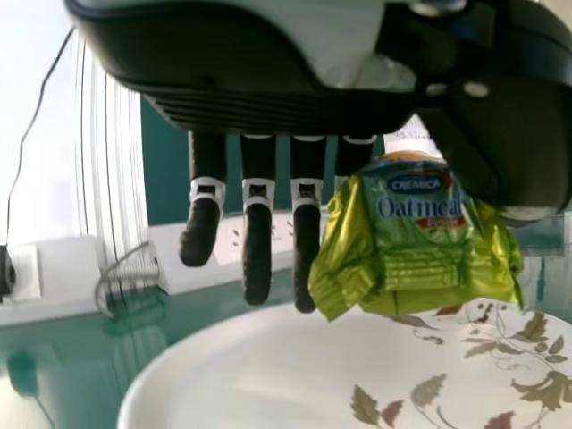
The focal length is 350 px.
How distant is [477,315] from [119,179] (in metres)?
0.431

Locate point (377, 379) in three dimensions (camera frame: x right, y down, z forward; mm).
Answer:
(46, 94, 168)

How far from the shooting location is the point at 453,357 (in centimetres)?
17.6

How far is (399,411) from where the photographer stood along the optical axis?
136 mm

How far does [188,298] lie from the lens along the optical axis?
0.371 metres

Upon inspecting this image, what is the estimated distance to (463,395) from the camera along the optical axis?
0.138 meters

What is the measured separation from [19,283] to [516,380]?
16.88 inches

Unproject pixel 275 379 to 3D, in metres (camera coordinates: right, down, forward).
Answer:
(-0.009, 0.099, 0.181)

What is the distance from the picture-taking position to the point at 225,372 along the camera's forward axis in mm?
191

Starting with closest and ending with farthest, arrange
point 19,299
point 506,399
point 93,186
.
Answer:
point 506,399 → point 19,299 → point 93,186

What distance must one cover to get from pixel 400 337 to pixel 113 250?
0.361 meters

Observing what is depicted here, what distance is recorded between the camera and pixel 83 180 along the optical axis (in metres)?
0.397

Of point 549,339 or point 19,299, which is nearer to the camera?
point 549,339

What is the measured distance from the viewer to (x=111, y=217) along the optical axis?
412 mm

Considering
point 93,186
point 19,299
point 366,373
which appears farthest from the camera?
point 93,186

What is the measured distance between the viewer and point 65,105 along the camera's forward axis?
1.290ft

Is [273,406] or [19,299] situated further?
[19,299]

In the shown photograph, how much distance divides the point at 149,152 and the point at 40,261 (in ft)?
0.679

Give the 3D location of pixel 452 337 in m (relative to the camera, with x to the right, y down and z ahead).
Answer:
(0.104, 0.086, 0.200)

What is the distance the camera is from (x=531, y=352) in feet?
0.516

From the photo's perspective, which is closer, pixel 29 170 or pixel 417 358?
pixel 417 358

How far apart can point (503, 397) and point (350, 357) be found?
0.094m

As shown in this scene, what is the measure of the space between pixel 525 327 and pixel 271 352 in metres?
0.166
